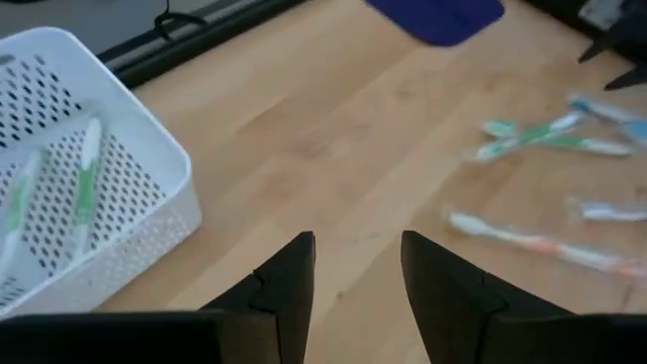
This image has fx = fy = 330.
Query: Which is closer to the camera if you compare point x=484, y=256 and point x=447, y=32?
Result: Point x=484, y=256.
Query: Which is closer to the camera if you compare point x=541, y=157 and point x=189, y=241?
Result: Point x=189, y=241.
Query: Which is closer to the camera if you compare point x=209, y=144 and point x=358, y=272?
Result: Point x=358, y=272.
Query: How far back from the lens is point x=140, y=69?
Result: 13.2 in.
Query: Length of the straight line joining point x=541, y=157 and point x=189, y=241?
Result: 14.8 in.
